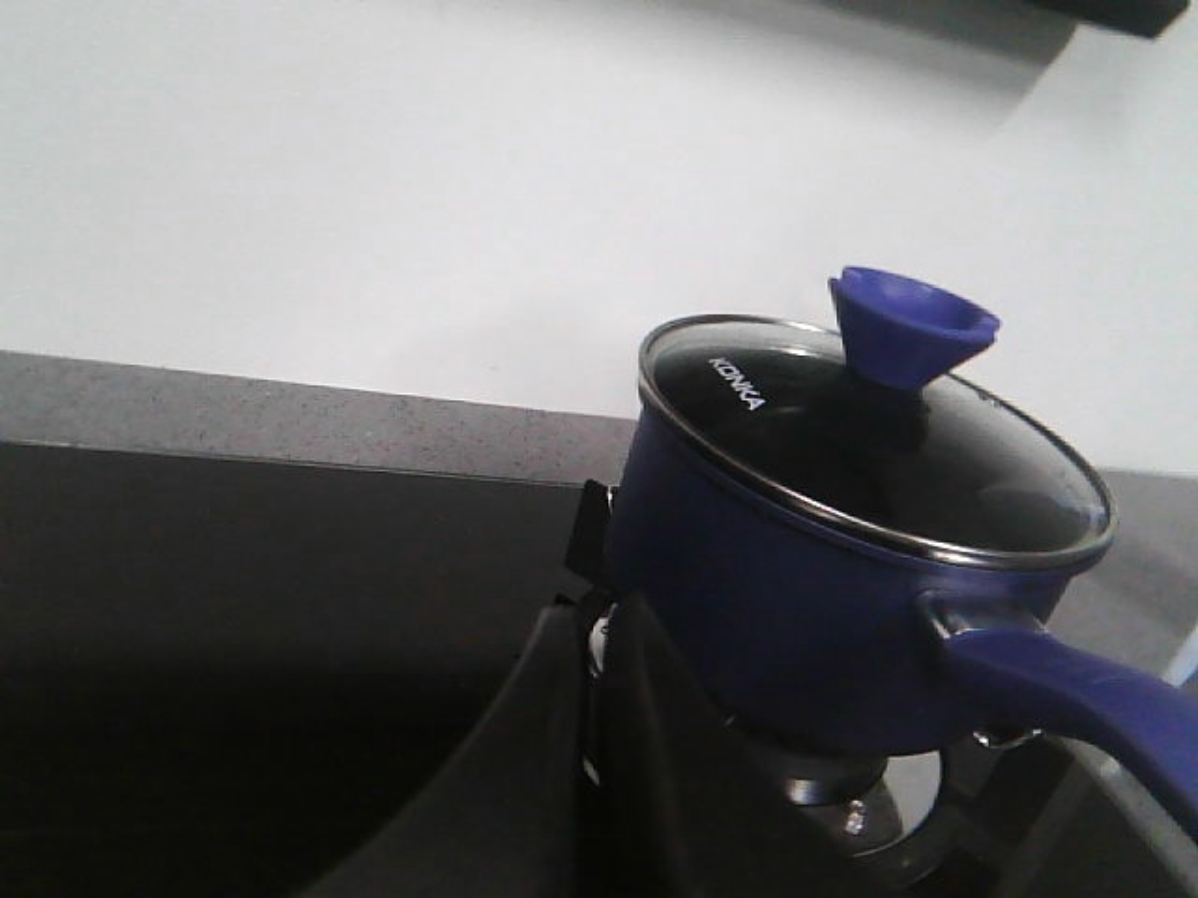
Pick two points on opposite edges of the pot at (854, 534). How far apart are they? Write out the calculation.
Actual span: about 14.9 cm
Edge pixels: (882, 753), (984, 310)
Span in the image = sqrt((984 - 882)^2 + (753 - 310)^2) = 455 px
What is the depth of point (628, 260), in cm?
57.4
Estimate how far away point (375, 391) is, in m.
0.578
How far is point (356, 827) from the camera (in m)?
0.312
